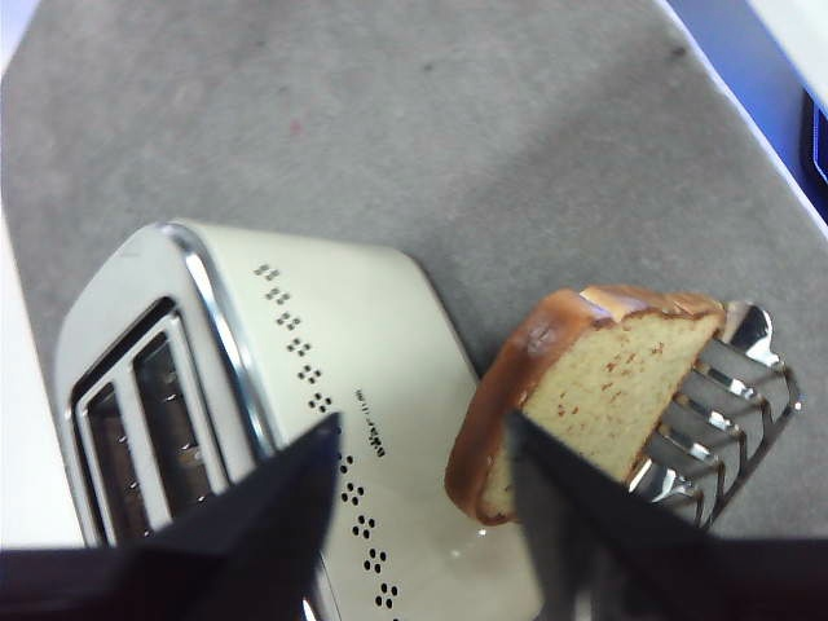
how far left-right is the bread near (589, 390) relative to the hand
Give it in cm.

Best guess: 6.4 cm to the right.

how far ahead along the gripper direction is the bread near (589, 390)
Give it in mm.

101 mm more.

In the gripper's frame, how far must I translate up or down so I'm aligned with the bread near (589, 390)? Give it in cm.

For the arm to point straight at the bread near (589, 390), its up/down shift in the end effector's frame is 3.9 cm down.

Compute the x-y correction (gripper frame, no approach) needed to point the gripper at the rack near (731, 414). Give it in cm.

The in-plane displacement from the gripper axis to the rack near (731, 414) amounts to 15.1 cm to the right and 7.9 cm down.

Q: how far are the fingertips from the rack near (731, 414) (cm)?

Close to 22.7 cm.

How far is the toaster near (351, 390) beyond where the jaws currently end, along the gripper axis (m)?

Close to 0.134 m.

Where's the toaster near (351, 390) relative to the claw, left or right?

Hmm, left.

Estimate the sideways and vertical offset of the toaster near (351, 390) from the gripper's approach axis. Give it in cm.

Shift 3.4 cm to the left and 5.7 cm down.

